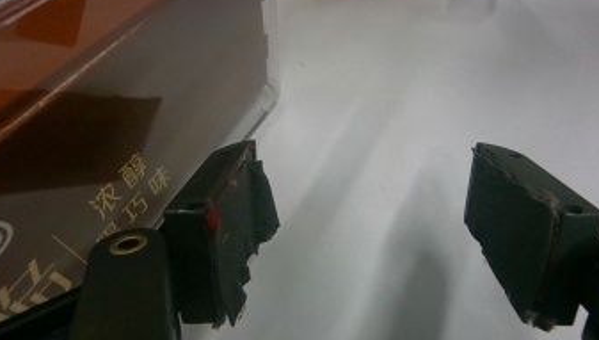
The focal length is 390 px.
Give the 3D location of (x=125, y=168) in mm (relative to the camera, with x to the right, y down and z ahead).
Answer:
(-39, 0, 90)

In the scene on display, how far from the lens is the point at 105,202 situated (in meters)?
0.088

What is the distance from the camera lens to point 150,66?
0.085 m

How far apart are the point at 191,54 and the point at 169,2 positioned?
1.5cm

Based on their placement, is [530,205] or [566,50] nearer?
[530,205]

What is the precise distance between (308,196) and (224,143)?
3.2 centimetres

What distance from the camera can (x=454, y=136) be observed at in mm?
140

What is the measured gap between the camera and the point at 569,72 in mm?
159

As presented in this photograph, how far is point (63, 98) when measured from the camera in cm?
7.0

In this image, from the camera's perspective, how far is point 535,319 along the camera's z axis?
0.220 feet

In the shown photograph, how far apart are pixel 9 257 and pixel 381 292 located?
0.280ft

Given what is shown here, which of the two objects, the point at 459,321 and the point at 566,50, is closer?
the point at 459,321

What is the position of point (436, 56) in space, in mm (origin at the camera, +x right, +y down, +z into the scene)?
(60, -50, 164)

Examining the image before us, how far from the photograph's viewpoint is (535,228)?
6.5 cm

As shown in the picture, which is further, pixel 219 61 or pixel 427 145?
pixel 427 145

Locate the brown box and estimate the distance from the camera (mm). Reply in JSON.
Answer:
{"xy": [86, 97], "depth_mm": 74}

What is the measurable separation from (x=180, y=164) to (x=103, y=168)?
0.027 m

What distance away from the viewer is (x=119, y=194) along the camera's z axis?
3.60 inches
